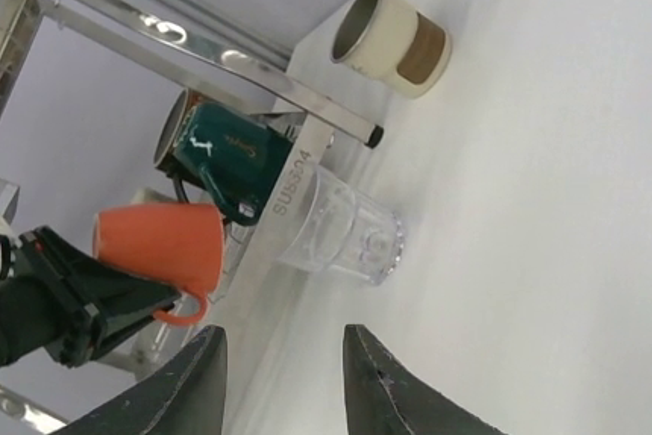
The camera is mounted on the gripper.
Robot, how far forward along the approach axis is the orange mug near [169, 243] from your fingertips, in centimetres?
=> 25.0 cm
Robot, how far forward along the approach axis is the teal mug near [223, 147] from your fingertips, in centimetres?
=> 36.6 cm
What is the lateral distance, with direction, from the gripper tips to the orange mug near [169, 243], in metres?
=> 0.105 m left
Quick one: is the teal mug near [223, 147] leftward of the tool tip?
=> yep
